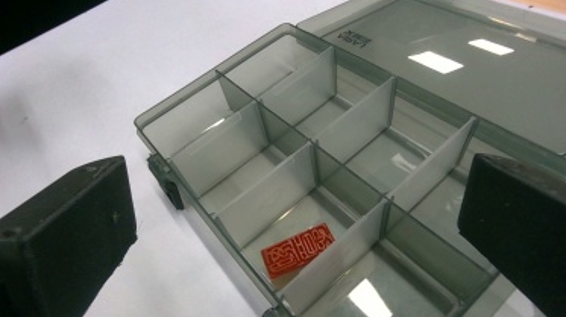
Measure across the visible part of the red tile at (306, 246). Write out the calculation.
Actual size ≈ 3.3 cm
Endpoints: (265, 265), (330, 236)
Apparent size = √((330 − 265)² + (265 − 236)²) = 71 px
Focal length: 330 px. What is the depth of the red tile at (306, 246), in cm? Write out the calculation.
Distance from the camera = focal length × actual size / apparent size = 330 × 3.3 / 71 = 15.3 cm
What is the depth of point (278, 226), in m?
0.191
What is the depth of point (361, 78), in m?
0.214
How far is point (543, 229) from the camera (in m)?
0.063
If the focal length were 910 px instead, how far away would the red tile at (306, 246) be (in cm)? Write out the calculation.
Distance from the camera = focal length × actual size / apparent size = 910 × 3.3 / 71 = 42.3 cm
